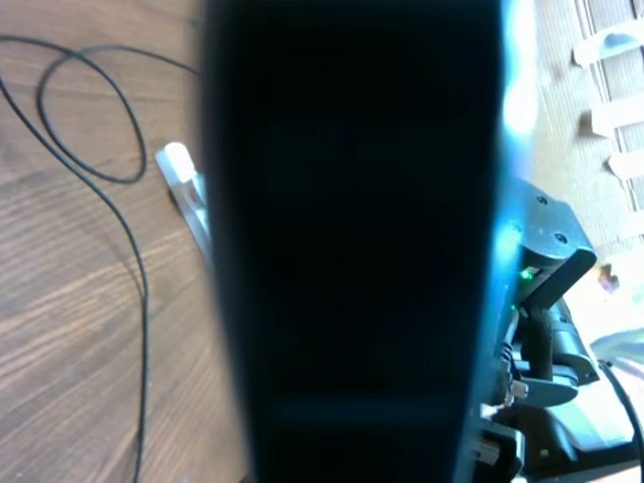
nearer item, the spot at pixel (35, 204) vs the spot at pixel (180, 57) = The spot at pixel (35, 204)
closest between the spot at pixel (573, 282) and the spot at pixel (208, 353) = The spot at pixel (573, 282)
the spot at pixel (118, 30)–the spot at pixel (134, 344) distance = 48.1 cm
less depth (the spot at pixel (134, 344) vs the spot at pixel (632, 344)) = The spot at pixel (134, 344)
